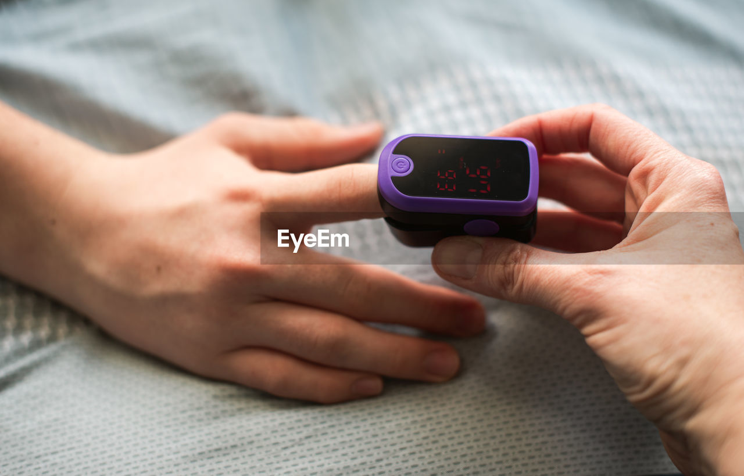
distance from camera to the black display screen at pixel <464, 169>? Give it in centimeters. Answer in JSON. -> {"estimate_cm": 22.0}
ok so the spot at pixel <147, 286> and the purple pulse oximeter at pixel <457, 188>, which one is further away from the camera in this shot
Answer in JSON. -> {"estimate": "spot at pixel <147, 286>"}
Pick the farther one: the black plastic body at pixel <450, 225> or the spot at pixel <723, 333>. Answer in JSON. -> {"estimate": "black plastic body at pixel <450, 225>"}
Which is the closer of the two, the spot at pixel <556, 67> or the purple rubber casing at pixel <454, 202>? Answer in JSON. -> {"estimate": "purple rubber casing at pixel <454, 202>"}
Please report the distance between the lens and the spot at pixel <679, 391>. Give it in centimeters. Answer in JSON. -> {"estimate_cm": 18.6}
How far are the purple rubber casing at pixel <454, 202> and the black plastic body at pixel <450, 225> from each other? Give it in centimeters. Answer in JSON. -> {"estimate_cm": 1.2}
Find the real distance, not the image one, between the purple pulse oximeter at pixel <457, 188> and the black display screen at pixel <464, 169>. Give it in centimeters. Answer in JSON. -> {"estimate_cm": 0.8}
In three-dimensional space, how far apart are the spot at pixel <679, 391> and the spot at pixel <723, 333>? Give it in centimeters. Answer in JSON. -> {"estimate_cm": 2.2}
